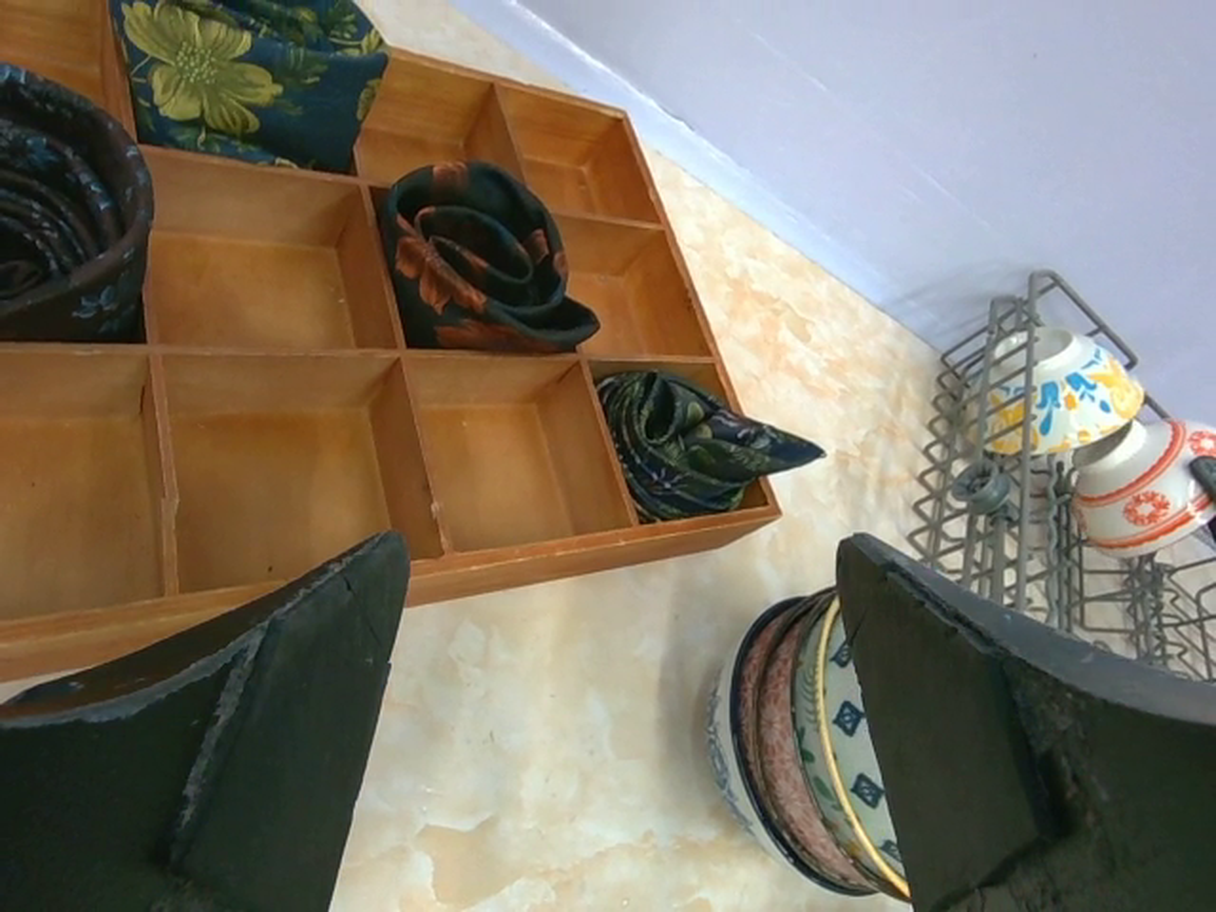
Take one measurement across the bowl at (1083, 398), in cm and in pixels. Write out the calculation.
Physical span ≈ 8.7 cm
Edge pixels: (1062, 450), (1069, 331)
Span in pixels = √((1069 - 1062)² + (450 - 331)²) = 119 px
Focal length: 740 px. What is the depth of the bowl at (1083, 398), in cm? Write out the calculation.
Depth = focal length · physical span / span in pixels = 740 · 8.7 / 119 = 54.1 cm
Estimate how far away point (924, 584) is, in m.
0.110
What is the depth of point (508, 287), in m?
0.326
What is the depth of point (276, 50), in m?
0.268
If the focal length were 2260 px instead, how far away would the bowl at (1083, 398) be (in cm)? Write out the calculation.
Depth = focal length · physical span / span in pixels = 2260 · 8.7 / 119 = 165.2 cm
